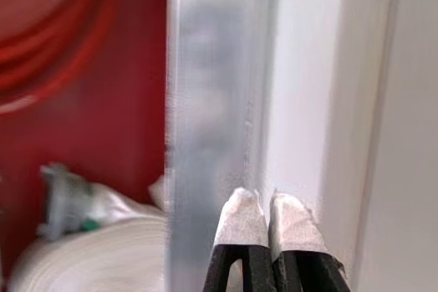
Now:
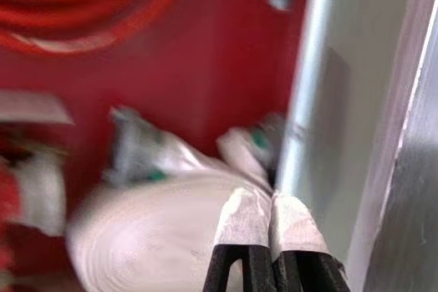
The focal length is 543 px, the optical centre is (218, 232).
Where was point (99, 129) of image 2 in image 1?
[30, 187]
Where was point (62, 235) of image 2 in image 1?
out of view
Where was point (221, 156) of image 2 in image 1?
[153, 202]
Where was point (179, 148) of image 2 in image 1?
[110, 197]
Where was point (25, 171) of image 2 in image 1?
out of view
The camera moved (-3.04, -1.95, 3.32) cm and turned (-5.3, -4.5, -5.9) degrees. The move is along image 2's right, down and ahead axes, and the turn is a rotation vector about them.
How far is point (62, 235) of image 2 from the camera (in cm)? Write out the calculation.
Same point in image 1: out of view, so can't triangulate
Depth ≈ 80.9 cm
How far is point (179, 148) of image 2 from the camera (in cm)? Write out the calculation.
Same point in image 1: (110, 197)
Lens distortion: small
Corrected for the turn = (110, 197) rotated by (5.3, 4.5, 5.9) degrees = (159, 138)
Disparity in x = 159 - 179 = -20 px
Pixels from centre = 159 - 218 = -59 px
Depth = (focal length · move right - pixels from centre · move ahead) / disparity = (543 · (-3.04) - (-59) · 3.32) / (-20) = (-1650.72 - (-195.88)) / (-20) = -1454.84 / (-20) = 72.7 cm
